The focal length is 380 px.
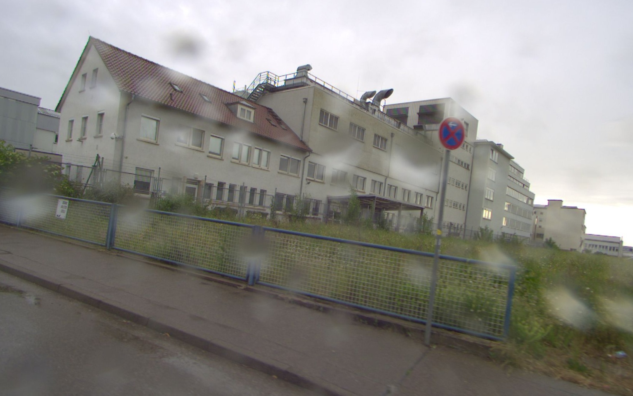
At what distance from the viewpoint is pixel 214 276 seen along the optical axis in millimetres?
7568

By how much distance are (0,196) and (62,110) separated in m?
21.1

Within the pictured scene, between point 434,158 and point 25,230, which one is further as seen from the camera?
point 434,158

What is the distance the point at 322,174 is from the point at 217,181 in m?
19.2

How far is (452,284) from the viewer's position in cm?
597

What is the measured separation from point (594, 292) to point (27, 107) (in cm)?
7403

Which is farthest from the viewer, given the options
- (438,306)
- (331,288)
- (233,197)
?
(233,197)

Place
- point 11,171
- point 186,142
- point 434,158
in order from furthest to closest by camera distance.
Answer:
point 434,158 → point 186,142 → point 11,171

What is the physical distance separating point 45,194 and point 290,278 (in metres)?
10.4

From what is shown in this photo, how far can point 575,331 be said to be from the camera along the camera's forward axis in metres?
5.91

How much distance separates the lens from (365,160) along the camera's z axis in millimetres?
41050

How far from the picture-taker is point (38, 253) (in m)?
7.84

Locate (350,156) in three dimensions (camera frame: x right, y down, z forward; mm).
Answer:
(3458, -3986, 39128)

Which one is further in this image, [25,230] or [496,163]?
[496,163]

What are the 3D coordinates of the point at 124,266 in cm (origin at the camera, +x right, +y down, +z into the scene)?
(-382, 130, 747)

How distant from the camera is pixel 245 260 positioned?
7383mm

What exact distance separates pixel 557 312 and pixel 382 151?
38.1 m

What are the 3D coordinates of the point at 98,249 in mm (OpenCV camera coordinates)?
(-5146, 1162, 8882)

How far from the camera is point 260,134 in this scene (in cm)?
2983

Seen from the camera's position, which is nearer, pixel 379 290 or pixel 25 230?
pixel 379 290

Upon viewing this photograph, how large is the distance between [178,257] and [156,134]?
18.2 metres

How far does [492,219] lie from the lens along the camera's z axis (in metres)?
67.9

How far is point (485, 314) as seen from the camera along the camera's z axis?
17.1 feet
